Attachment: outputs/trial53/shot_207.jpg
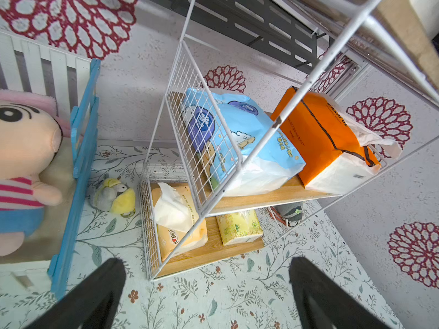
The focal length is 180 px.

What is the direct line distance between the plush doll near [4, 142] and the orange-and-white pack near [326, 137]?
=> around 390 millimeters
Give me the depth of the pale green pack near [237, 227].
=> around 418 millimeters
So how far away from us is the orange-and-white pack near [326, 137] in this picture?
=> around 253 millimeters
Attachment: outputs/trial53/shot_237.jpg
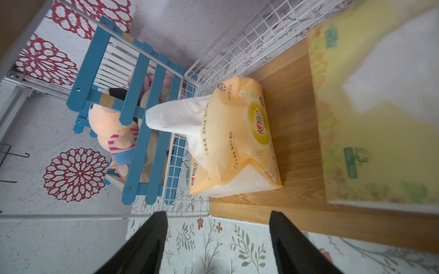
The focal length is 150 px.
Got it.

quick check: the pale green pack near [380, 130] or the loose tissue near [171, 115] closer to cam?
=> the pale green pack
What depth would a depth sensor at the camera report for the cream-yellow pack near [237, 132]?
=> around 147 millimeters
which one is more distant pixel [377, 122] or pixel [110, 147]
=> pixel [110, 147]
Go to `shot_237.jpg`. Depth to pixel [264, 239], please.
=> around 170 millimeters
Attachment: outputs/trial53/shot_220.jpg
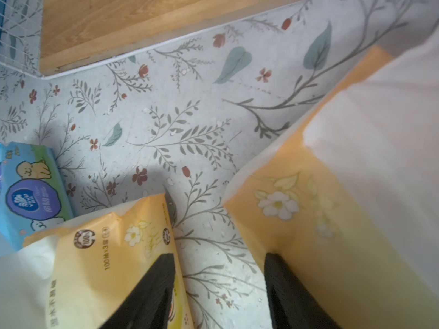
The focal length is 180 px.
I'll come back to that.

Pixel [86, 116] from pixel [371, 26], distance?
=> around 260 millimeters
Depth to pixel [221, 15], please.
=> around 145 millimeters
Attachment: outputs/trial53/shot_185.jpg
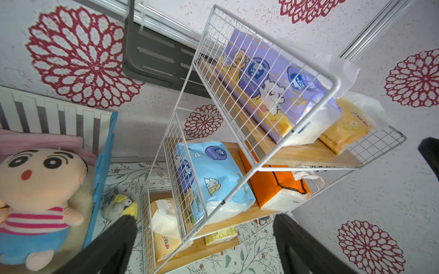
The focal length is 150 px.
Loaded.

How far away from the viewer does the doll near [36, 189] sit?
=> around 238 millimeters
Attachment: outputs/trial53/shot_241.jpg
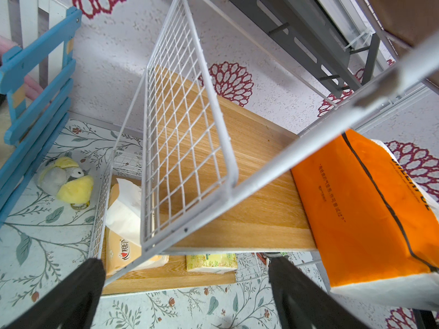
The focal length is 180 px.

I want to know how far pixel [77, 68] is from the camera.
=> around 326 millimeters
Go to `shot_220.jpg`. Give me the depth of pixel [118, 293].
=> around 110 millimeters
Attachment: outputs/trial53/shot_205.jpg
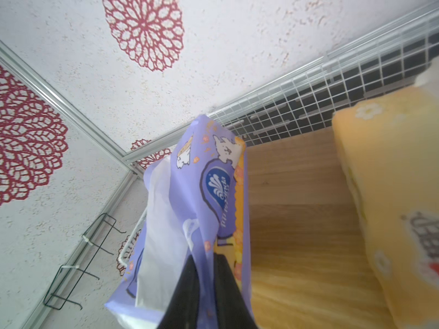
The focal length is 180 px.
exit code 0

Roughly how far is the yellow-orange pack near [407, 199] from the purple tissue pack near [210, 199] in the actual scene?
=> around 94 millimeters
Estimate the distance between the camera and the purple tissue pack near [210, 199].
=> around 97 millimeters
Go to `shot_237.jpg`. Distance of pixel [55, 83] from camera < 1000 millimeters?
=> yes
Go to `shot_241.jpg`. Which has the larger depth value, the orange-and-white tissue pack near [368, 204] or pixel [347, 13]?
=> pixel [347, 13]
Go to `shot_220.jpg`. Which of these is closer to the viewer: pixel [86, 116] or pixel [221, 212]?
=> pixel [221, 212]
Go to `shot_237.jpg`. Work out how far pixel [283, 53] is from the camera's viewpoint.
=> around 207 millimeters
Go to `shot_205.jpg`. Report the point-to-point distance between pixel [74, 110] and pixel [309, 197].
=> around 714 millimeters
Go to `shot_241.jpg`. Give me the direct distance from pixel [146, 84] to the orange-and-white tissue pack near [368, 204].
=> around 233 millimeters
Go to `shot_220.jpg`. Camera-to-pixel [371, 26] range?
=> around 119 millimeters
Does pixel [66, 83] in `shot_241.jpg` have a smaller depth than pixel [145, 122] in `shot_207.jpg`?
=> yes
